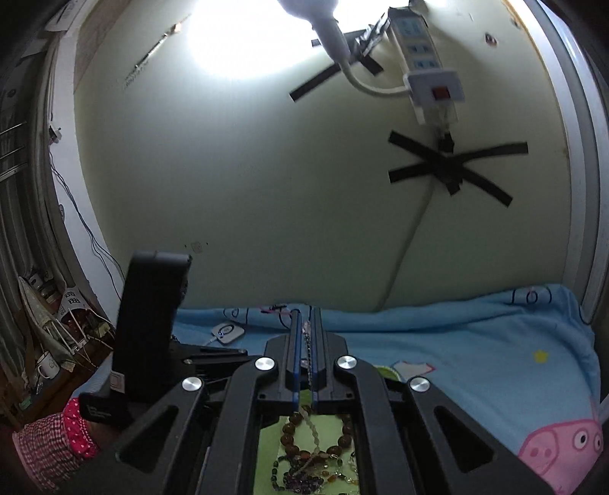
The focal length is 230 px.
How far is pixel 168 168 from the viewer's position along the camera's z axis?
16.38 inches

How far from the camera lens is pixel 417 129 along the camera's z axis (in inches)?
9.98

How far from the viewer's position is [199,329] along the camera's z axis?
1.777ft

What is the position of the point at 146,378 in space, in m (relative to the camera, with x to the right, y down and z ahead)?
(-0.078, 0.059, 0.084)

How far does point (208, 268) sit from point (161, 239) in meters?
0.168

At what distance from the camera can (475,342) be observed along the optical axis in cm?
26.1

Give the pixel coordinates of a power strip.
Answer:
(426,69)

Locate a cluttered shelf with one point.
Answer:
(46, 343)

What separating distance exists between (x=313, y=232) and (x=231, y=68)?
0.326 meters

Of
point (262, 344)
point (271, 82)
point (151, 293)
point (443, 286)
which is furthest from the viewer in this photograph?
point (262, 344)

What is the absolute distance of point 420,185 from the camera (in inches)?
11.35

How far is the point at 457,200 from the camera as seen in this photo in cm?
27.5

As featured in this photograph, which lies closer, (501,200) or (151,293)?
(151,293)

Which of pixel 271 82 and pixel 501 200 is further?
pixel 271 82

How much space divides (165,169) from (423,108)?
492 mm

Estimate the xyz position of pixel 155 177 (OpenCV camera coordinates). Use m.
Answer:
(-0.346, -0.188, 0.438)

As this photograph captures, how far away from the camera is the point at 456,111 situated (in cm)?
21.8

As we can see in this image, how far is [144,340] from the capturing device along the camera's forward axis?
0.086 metres

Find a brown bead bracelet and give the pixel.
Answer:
(289,438)

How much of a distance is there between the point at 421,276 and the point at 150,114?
641mm
